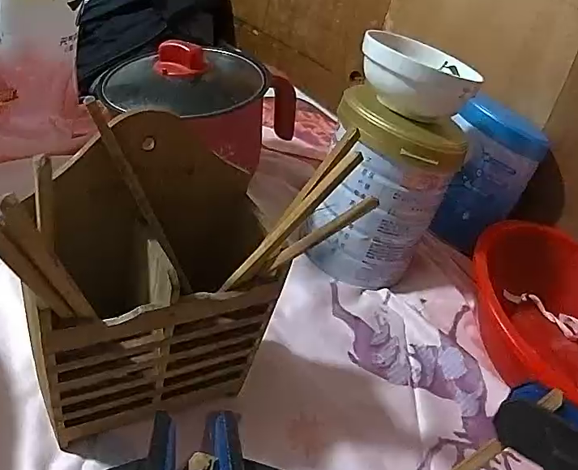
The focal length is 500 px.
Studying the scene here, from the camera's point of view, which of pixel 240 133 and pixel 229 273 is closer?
pixel 229 273

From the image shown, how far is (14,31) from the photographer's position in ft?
1.375

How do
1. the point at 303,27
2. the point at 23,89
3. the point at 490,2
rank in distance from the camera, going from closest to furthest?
the point at 23,89 < the point at 490,2 < the point at 303,27

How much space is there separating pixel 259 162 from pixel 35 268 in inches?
15.59

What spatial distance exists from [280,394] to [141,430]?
11.3cm

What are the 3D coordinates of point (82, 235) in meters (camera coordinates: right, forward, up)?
(-0.112, 0.256, 0.002)

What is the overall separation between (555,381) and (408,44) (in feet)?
1.135

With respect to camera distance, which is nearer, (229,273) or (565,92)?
(229,273)

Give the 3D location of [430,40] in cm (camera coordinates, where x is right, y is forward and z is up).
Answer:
(22.9, 72.3, 30.4)

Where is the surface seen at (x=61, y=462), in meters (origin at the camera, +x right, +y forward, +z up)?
(-0.143, 0.271, -0.144)

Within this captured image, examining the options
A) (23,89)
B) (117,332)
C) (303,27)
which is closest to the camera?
(117,332)

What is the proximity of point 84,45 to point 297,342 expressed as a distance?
82.7cm

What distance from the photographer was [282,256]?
28.0 centimetres

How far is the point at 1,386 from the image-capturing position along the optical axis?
298 millimetres

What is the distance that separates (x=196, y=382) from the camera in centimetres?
31.5

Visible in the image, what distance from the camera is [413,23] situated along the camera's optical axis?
73.8cm

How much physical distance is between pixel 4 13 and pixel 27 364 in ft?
1.133

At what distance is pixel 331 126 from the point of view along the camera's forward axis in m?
0.797

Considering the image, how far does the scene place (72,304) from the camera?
21.4 cm

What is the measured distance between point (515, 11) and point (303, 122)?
367 mm

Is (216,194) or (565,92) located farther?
(565,92)

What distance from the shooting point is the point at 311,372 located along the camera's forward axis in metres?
0.401

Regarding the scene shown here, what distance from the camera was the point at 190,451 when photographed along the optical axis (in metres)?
0.308
